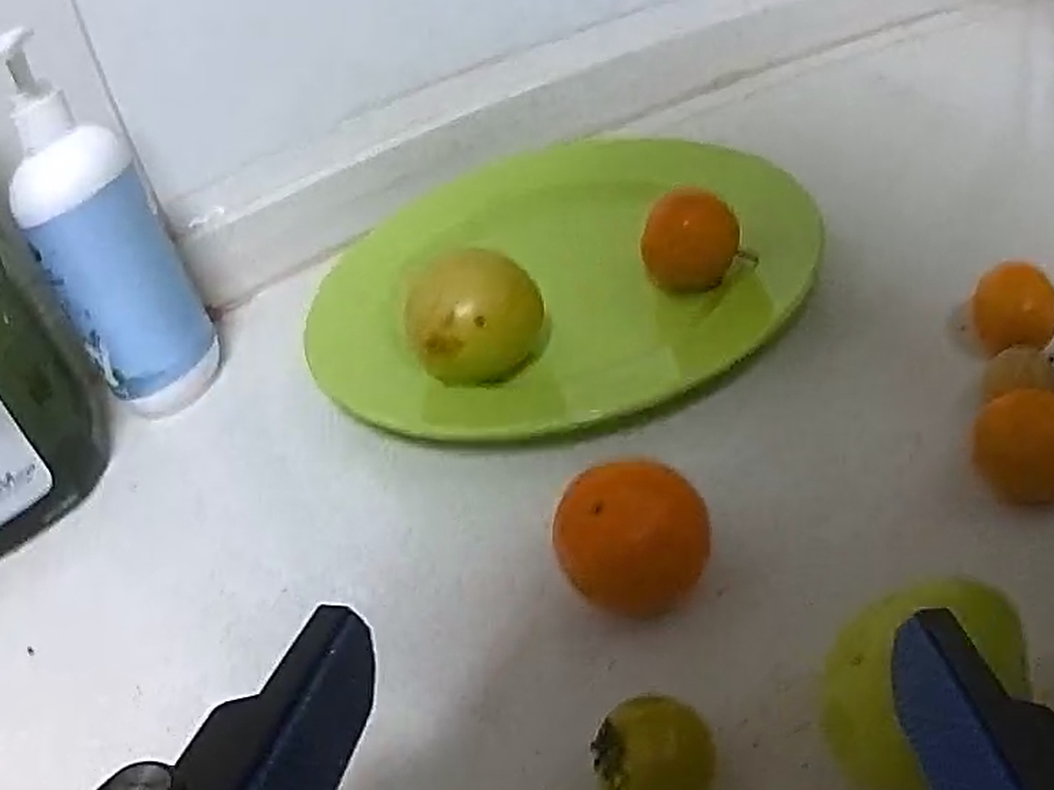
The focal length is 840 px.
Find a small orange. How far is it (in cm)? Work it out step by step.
Position in the image: (628, 528)
Edges: (552, 538), (710, 538)
Apparent size = 710 - 552 = 158 px
Physical size ≈ 4.0 cm
Depth = focal length × physical size / apparent size = 840 × 4.0 / 158 = 21.3 cm
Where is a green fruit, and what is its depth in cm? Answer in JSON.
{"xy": [651, 749], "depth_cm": 16.8}
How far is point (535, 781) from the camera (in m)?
0.191
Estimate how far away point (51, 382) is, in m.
0.294
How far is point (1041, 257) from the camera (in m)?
0.318
